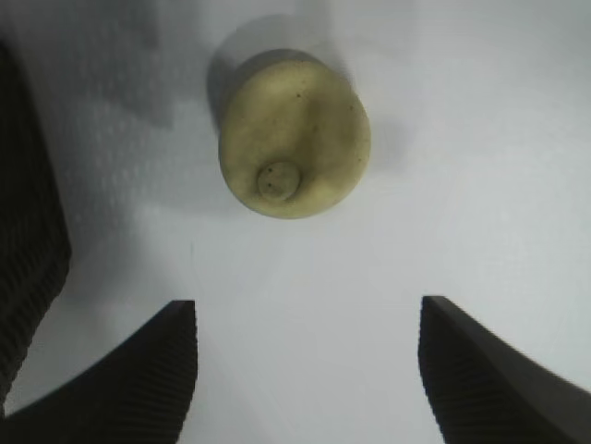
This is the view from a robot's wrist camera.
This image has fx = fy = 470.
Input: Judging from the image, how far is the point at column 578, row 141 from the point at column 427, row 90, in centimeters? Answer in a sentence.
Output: As the crow flies, the point at column 578, row 141 to the point at column 427, row 90 is 6.7 cm.
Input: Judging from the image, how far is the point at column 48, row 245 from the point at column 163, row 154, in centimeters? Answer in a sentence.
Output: As the crow flies, the point at column 48, row 245 to the point at column 163, row 154 is 6.5 cm.
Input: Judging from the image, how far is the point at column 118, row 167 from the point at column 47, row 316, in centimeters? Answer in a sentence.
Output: As the crow flies, the point at column 118, row 167 to the point at column 47, row 316 is 9.3 cm.
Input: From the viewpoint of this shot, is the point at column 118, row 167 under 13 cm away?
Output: No.
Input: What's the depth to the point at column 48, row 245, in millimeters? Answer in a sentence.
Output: Measured from the camera, the point at column 48, row 245 is 215 mm away.
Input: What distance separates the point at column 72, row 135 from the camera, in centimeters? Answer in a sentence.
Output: The range from the camera to the point at column 72, row 135 is 22.4 cm.
